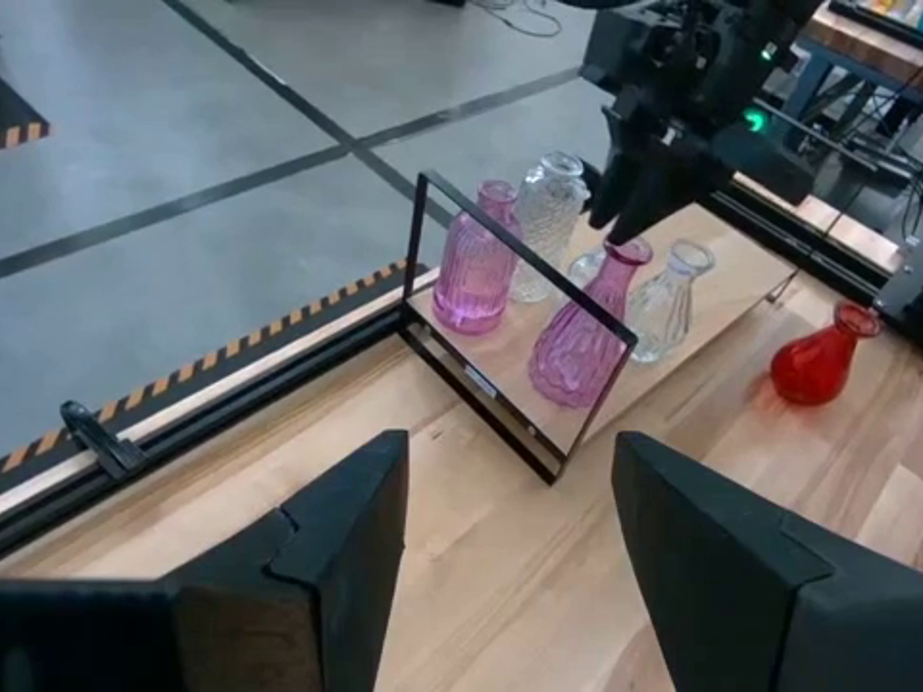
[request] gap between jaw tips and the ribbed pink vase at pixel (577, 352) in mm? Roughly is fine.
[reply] 348
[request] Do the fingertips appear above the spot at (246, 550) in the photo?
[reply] yes
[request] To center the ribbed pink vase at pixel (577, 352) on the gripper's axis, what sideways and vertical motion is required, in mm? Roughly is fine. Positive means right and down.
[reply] 71, 99
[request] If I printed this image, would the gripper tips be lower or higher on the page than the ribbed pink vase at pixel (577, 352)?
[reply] lower
